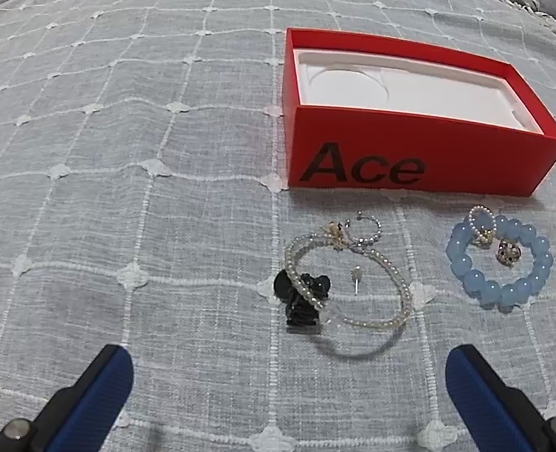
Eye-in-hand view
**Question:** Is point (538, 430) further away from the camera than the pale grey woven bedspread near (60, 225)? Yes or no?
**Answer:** no

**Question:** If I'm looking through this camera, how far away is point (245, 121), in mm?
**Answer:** about 250 mm

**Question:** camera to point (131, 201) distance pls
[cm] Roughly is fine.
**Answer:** about 20 cm

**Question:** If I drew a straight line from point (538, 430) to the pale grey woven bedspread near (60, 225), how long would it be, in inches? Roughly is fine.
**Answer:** about 9 in

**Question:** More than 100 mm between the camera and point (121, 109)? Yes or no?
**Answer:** yes

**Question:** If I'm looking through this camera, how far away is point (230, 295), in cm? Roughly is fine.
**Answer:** about 17 cm

